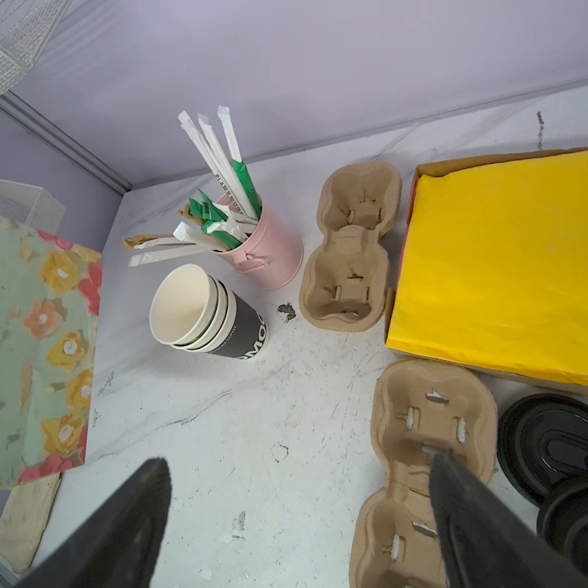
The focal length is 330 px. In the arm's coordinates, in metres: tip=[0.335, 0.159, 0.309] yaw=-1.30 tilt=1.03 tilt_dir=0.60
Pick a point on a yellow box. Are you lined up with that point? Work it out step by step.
Yellow box: at (533, 265)
Going straight down, the gripper lands at: (433, 469)
Gap right in the image ≈ 0.123 m
Gap up in the image ≈ 0.155 m
Image right, in the arm's axes = (cos(yaw), sin(yaw)) = (cos(-1.30), sin(-1.30)) = (0.267, -0.964)
Image up, in the arm's axes = (-sin(yaw), cos(yaw)) = (0.964, 0.267)
Move = gap right · image right + gap up · image up = 0.123 · (0.267, -0.964) + 0.155 · (0.964, 0.267) = (0.182, -0.077) m
Goal = tip + move = (0.335, 0.159) + (0.182, -0.077) = (0.517, 0.082) m
Length of the move = √(0.182² + (-0.077)²) = 0.198 m
Lined up (within 0.02 m)? 0.198 ≥ 0.02, so no
